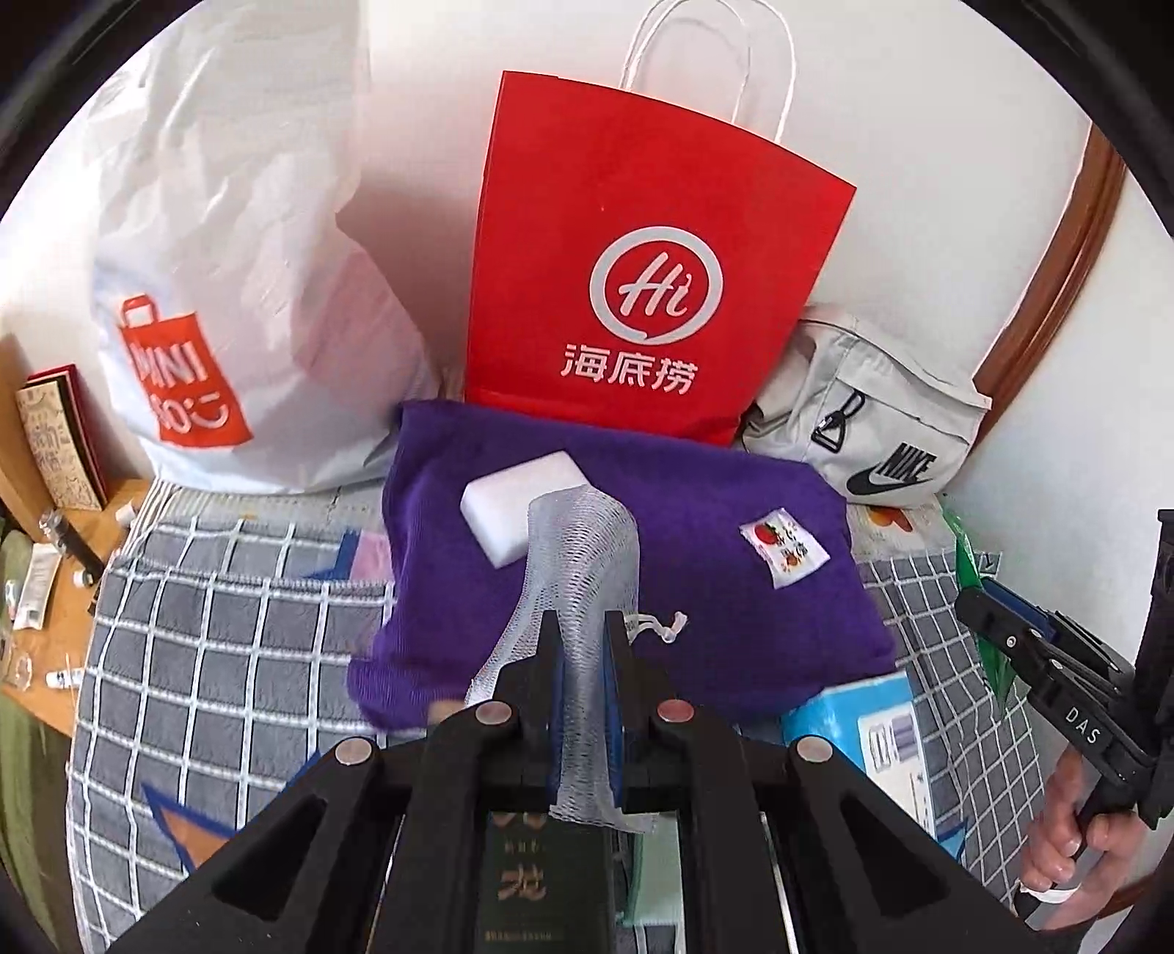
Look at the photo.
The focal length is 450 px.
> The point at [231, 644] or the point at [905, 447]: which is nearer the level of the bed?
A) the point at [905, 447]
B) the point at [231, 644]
B
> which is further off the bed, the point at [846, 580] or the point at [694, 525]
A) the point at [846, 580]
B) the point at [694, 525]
A
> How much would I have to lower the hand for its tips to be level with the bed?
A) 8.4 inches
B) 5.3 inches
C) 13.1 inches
B
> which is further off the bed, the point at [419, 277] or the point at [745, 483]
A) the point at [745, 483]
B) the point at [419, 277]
B
